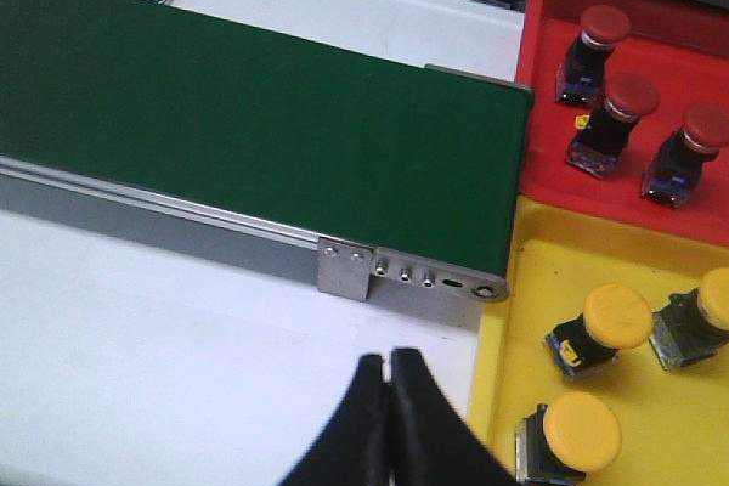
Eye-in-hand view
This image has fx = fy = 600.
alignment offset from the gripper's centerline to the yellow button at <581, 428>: 9.1 centimeters right / 11.9 centimeters down
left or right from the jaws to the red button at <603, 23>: right
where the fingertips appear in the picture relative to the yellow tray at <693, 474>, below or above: above
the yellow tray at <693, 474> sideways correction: 17.9 centimeters right
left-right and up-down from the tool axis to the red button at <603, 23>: 15.7 centimeters right / 6.1 centimeters up
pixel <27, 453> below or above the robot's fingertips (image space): below
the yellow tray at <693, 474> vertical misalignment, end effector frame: 18.8 centimeters down
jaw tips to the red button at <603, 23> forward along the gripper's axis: 37.9 centimeters
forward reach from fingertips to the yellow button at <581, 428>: 14.3 centimeters
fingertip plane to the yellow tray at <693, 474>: 19.0 centimeters
